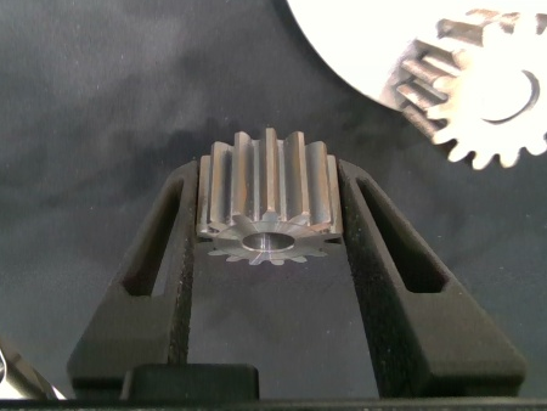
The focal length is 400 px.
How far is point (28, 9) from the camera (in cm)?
13.1
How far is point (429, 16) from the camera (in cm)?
12.0
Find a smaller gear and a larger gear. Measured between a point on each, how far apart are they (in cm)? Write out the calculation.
Smaller gear: pixel (268, 200), depth ≈ 9.9 cm
Larger gear: pixel (489, 89), depth ≈ 10.2 cm
Gap across the image ≈ 6.5 cm
Depth gap = 10.2 − 9.9 = 0.3 cm
Distance = √(gap across the image² + depth gap²) = √(6.5² + 0.3²) = 6.5 cm
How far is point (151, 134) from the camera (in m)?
0.150
